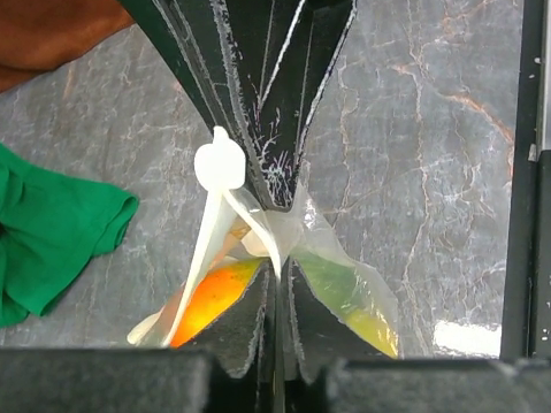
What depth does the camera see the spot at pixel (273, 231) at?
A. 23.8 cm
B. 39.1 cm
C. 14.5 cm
C
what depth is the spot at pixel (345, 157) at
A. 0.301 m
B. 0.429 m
B
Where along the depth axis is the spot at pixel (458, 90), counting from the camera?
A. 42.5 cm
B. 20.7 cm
A
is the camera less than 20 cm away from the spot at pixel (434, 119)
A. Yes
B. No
B
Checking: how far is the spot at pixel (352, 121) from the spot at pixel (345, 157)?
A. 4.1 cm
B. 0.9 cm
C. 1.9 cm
A
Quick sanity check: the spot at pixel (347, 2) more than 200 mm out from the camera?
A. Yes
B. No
B
